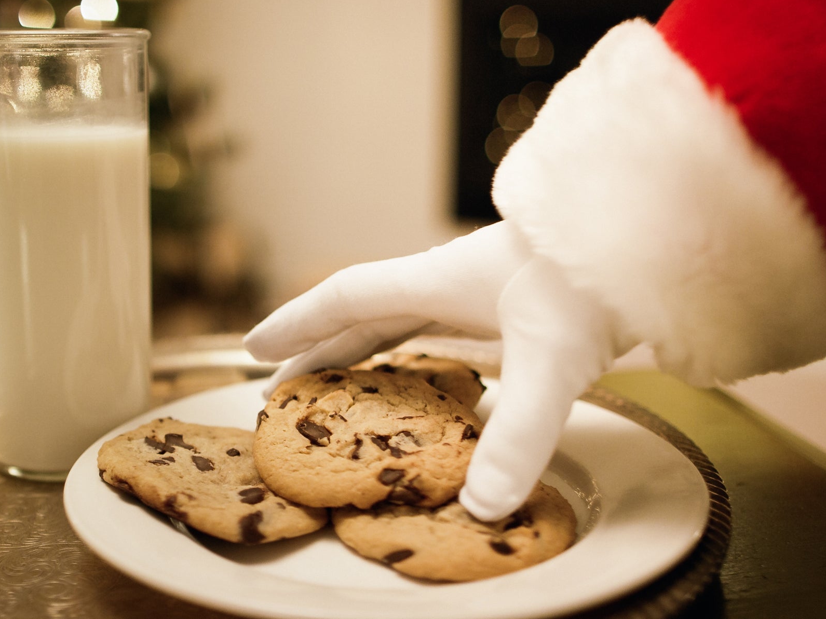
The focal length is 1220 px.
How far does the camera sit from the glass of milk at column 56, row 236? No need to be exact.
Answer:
The camera is 43 cm from the glass of milk at column 56, row 236.
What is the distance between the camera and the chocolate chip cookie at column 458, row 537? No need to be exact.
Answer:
35 cm from the camera.
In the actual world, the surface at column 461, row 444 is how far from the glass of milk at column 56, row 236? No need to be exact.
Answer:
Just about 16 cm.
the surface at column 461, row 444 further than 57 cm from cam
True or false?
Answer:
False.
